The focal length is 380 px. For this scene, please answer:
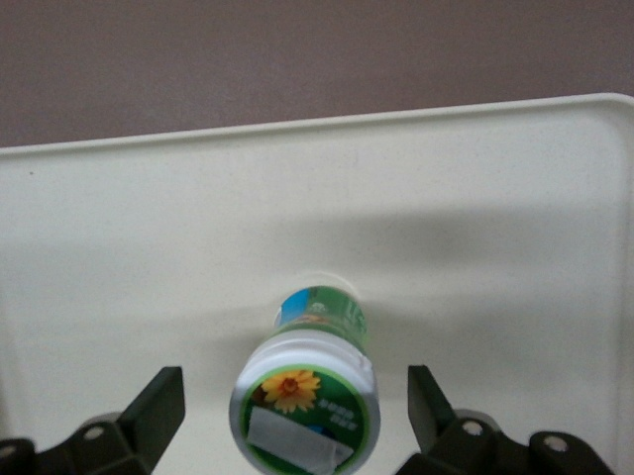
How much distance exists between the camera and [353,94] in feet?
0.641

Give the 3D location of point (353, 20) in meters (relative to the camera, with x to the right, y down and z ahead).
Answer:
(0.016, -0.109, 0.190)

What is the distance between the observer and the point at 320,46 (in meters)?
0.193

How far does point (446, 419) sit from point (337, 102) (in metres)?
0.154

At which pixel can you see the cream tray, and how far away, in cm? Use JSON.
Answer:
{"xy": [178, 227], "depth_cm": 21.2}

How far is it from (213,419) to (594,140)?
26.2 centimetres

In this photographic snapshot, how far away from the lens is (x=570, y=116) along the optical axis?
0.189 metres

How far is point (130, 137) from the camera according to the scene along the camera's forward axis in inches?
7.84

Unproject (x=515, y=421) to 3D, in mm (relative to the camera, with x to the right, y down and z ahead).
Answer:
(112, 106, 218)

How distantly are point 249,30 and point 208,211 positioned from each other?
9.6 cm

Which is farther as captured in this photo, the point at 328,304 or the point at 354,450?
the point at 328,304

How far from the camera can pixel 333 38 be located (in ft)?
0.628

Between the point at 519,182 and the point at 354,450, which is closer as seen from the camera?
the point at 354,450

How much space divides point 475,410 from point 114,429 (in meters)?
0.193

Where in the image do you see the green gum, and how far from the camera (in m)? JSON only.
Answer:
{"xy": [308, 391], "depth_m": 0.134}

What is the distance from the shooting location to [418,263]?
20.7cm

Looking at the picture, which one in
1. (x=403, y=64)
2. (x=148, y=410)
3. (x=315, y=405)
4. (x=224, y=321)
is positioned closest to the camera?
(x=148, y=410)

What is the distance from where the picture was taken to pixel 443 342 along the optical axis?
21.4 centimetres

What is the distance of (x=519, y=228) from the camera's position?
0.200m
